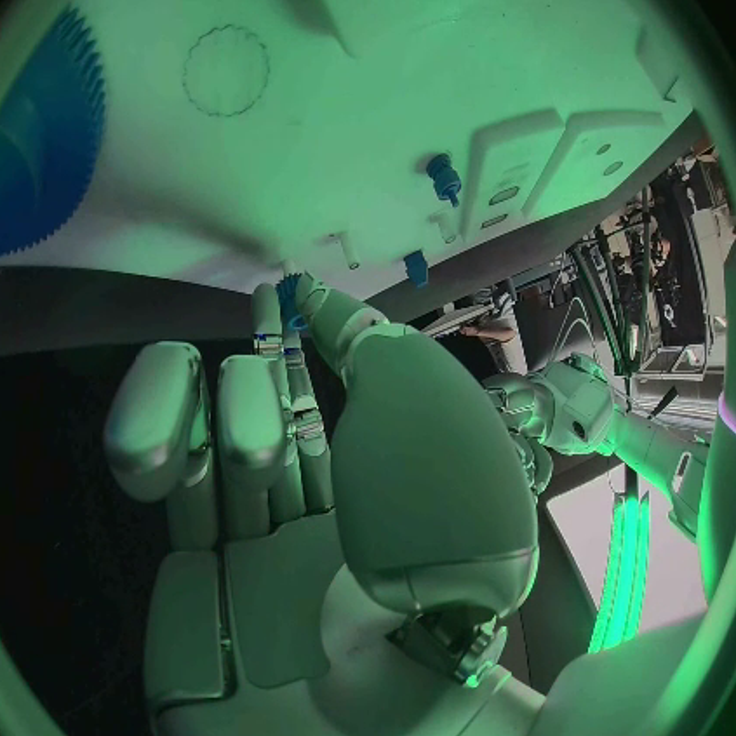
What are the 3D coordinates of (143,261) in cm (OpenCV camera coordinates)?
(-10.0, -4.0, 7.0)

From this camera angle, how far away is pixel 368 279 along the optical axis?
22.7 centimetres

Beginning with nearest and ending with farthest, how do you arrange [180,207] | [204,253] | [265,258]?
1. [180,207]
2. [204,253]
3. [265,258]

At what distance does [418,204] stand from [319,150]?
8.0 centimetres

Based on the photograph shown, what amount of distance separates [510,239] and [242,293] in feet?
1.002

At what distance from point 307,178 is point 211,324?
14.5cm

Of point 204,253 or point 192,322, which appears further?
point 192,322

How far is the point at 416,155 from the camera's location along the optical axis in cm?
9.3

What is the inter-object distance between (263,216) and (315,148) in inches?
1.45

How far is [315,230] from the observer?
0.398ft

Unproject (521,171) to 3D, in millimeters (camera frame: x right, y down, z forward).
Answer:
(97, -97, 110)

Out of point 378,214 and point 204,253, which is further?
point 378,214

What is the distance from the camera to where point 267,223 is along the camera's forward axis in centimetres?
9.8

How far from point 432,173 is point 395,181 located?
0.019 meters

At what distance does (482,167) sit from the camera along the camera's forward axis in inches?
4.01

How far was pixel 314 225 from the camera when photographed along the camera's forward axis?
0.116 meters

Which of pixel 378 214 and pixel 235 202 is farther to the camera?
pixel 378 214

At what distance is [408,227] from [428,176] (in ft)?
0.154

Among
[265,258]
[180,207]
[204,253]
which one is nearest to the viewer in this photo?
[180,207]

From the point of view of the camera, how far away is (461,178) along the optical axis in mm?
118

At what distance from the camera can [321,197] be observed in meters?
0.099

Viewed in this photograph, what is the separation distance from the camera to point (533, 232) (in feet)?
0.823

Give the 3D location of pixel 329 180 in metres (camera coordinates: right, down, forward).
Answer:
(-0.015, -0.067, 0.090)
